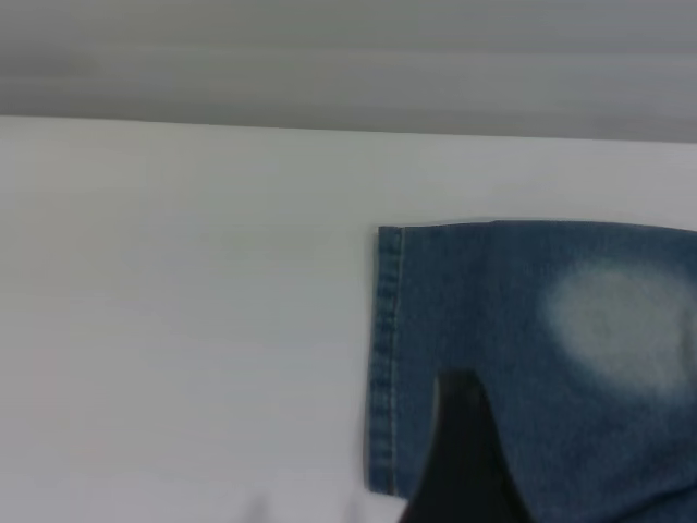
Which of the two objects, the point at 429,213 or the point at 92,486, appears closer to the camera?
the point at 92,486

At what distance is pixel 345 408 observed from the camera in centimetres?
43.0

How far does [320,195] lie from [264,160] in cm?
5.2

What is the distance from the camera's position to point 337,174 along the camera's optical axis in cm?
51.1

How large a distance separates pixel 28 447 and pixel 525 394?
12.05 inches

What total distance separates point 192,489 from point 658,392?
30.0cm

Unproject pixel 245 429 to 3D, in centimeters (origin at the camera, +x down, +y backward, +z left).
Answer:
(10.0, -41.6, 6.8)

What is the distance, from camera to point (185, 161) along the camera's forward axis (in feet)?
1.639

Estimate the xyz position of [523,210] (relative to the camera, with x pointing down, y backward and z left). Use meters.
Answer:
(-0.045, -0.519, -0.130)

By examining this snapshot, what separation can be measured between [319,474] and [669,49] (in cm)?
43.0

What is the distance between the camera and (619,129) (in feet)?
2.039

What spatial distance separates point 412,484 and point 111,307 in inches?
8.84

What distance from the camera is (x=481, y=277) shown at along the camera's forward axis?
47.6cm

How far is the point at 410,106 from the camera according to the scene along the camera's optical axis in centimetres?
58.1

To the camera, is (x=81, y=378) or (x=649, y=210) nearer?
(x=81, y=378)

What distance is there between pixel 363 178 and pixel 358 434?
196 millimetres

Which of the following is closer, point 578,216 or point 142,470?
point 142,470

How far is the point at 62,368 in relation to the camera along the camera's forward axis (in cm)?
41.8

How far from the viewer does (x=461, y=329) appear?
1.501 ft

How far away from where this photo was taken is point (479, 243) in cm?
48.9

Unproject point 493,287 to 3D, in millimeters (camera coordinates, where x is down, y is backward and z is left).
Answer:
(13, -473, -98)
